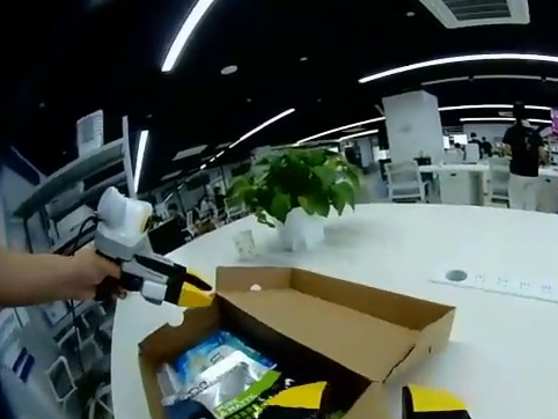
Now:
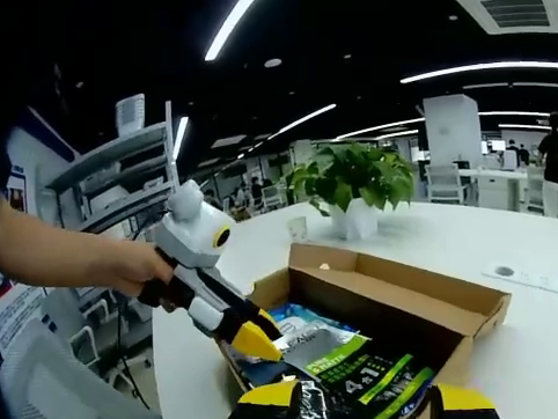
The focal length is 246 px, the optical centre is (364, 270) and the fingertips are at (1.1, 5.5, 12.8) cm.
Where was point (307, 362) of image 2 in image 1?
[218, 403]
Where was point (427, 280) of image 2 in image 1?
[363, 296]
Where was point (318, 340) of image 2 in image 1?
[234, 376]
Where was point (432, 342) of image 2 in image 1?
[342, 382]
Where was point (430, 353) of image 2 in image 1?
[343, 392]
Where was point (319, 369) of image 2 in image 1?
[227, 412]
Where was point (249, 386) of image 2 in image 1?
out of view
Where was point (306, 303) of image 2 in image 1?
[234, 331]
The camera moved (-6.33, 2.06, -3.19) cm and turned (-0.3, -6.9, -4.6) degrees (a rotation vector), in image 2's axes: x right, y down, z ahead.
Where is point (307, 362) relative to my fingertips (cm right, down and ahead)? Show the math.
Match in image 1: (218, 403)
Lens distortion: too large to triangulate
Estimated depth ≈ 21.1 cm
Right of the camera ≈ -5.3 cm
Down from the camera ≈ 8.5 cm
From the fingertips = (right, down, depth) − fingertips = (-5.3, 8.5, 21.1) − (1.1, 5.5, 12.8) = (-6.4, 3.0, 8.3) cm
Between the fingers? no
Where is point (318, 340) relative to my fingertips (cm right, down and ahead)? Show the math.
Match in image 1: (234, 376)
Lens distortion: too large to triangulate
Estimated depth ≈ 24.9 cm
Right of the camera ≈ -4.8 cm
Down from the camera ≈ 7.4 cm
From the fingertips = (right, down, depth) − fingertips = (-4.8, 7.4, 24.9) − (1.1, 5.5, 12.8) = (-5.9, 1.9, 12.1) cm
Between the fingers? no
